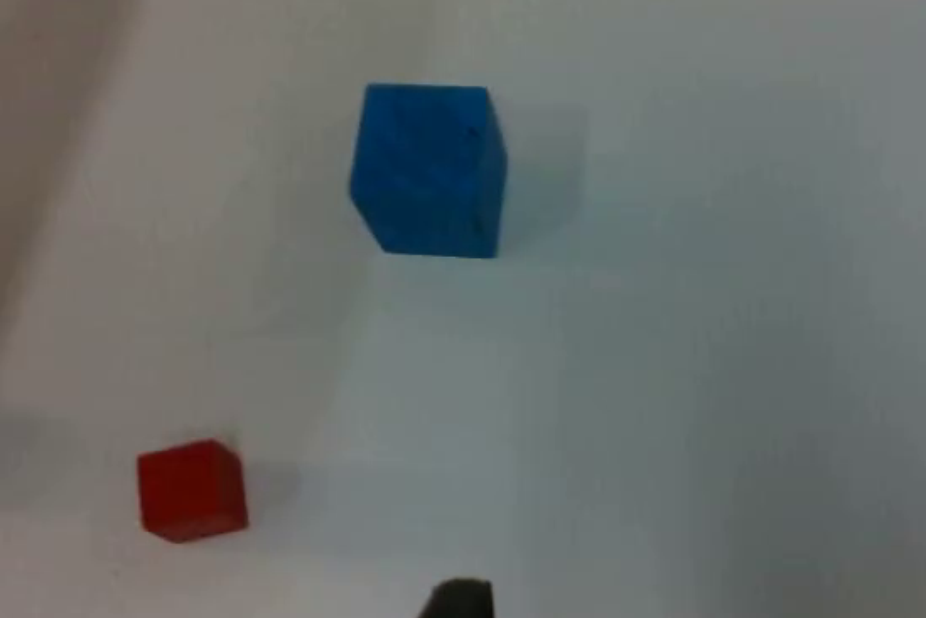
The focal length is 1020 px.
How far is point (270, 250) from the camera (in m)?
0.441
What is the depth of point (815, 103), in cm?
43.9
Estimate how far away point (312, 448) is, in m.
0.407
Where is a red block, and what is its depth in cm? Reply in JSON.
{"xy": [193, 482], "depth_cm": 37.8}
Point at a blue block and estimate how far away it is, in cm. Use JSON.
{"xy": [429, 166], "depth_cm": 39.0}
